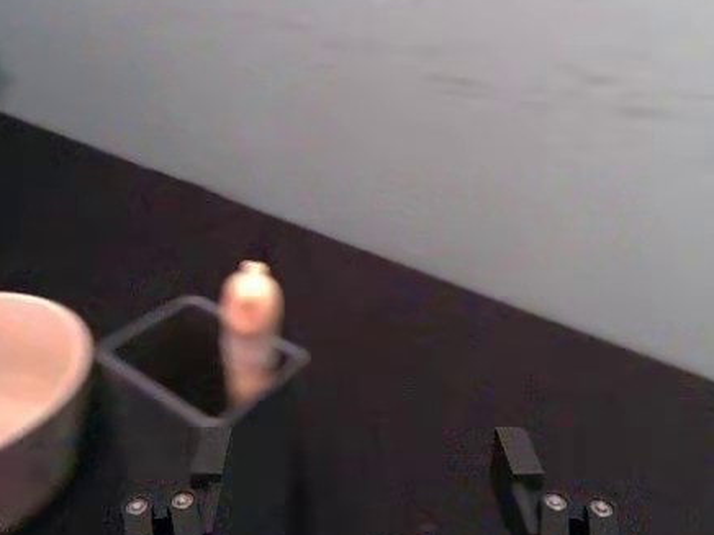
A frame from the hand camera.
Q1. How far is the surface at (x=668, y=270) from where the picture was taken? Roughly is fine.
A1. roughly 432 millimeters

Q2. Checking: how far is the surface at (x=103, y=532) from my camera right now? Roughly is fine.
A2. roughly 308 millimeters

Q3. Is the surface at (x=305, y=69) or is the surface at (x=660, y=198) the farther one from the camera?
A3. the surface at (x=305, y=69)

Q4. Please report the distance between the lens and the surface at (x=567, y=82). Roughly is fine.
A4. roughly 418 millimeters

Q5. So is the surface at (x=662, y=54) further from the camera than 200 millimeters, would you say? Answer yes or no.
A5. yes

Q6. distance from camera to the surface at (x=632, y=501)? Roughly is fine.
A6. roughly 349 millimeters

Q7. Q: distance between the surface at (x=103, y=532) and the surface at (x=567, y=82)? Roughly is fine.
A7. roughly 374 millimeters

